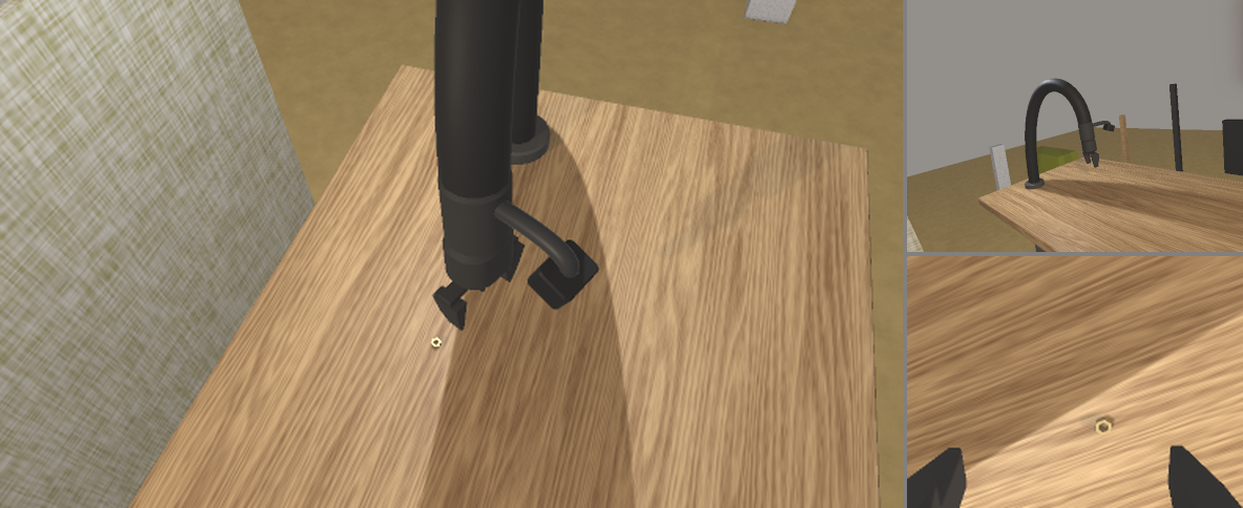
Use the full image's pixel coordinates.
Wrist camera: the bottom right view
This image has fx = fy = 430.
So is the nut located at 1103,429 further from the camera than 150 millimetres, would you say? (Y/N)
Y
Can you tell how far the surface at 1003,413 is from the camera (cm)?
The depth is 27.0 centimetres.
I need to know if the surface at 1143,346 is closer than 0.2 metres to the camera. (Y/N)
N
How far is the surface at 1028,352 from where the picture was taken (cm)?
The surface at 1028,352 sits about 25.5 centimetres away.
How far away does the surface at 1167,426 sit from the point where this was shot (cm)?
Looks like 27.3 centimetres.
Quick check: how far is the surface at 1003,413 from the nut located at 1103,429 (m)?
I'd say 0.063 metres.
